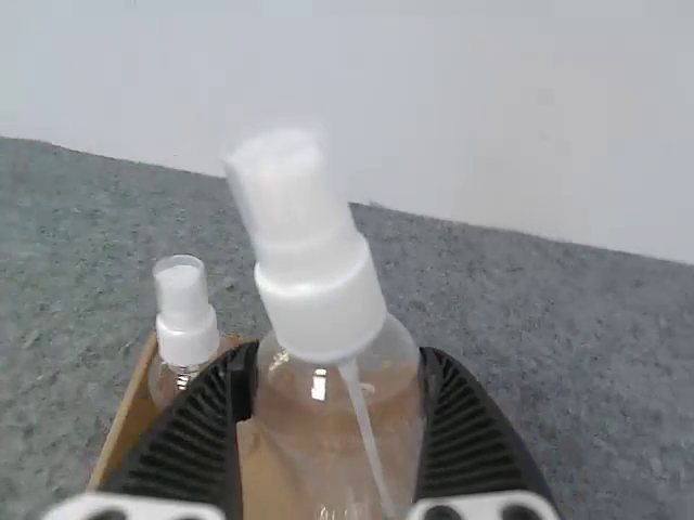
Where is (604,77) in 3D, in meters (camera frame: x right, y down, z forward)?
(0.201, -0.139, 0.381)

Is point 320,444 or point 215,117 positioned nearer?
point 320,444

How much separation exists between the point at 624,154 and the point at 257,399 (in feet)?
1.370

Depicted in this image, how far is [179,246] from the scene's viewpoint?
43.4 centimetres

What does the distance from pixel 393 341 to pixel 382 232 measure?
0.350 metres

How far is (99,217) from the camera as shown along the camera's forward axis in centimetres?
45.0

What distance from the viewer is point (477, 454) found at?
0.294 ft

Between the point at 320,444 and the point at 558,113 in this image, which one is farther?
the point at 558,113

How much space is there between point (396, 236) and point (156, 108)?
0.857 ft

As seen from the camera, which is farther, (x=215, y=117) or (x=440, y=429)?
(x=215, y=117)

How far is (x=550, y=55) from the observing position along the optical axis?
37.8 cm

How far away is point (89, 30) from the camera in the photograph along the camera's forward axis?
430 mm

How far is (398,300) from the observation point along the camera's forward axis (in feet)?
1.371

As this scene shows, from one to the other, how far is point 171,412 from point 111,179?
44.1 cm

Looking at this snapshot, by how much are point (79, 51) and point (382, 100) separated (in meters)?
0.277

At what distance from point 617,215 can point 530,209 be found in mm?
77

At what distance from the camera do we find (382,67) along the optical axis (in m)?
0.409

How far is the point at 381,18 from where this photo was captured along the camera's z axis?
0.384 metres

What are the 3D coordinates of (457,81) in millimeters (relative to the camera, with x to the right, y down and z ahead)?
(94, -145, 406)

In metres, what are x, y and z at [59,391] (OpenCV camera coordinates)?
(-0.198, 0.093, 0.345)

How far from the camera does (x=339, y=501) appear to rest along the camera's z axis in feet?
0.420
